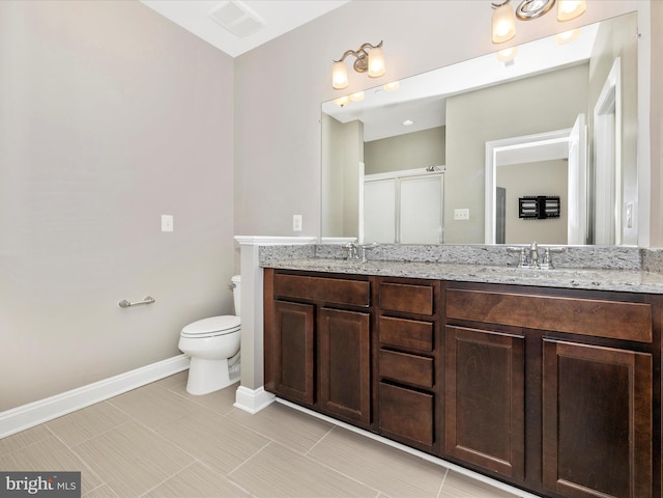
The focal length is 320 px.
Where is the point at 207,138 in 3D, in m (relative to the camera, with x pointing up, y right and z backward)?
(0.91, -1.02, -2.61)

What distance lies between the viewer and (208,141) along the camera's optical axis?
103 inches

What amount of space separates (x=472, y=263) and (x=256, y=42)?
237 centimetres

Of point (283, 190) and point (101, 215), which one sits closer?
point (101, 215)

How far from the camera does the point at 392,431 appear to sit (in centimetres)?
142

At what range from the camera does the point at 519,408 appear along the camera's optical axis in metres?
1.14

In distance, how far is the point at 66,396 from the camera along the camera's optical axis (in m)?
1.83

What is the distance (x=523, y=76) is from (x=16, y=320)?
2.94 m

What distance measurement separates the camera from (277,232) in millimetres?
2551

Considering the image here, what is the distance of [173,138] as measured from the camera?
237cm

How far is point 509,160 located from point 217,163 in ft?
7.12

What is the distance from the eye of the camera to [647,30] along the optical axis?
4.48ft

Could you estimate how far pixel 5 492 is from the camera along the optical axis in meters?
1.24

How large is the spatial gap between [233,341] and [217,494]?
0.95 m

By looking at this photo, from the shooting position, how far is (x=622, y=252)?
1408mm

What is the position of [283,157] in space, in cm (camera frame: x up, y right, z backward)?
(72, -38, -250)

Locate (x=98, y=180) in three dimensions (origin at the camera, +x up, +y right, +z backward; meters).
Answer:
(0.43, -1.44, -1.97)

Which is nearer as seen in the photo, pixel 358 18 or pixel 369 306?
pixel 369 306

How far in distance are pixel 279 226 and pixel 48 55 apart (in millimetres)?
1657

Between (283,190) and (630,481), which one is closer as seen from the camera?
(630,481)

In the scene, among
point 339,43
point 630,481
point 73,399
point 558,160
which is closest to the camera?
point 630,481

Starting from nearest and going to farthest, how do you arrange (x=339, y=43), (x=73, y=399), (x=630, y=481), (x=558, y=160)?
(x=630, y=481)
(x=558, y=160)
(x=73, y=399)
(x=339, y=43)

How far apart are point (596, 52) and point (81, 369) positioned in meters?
3.24
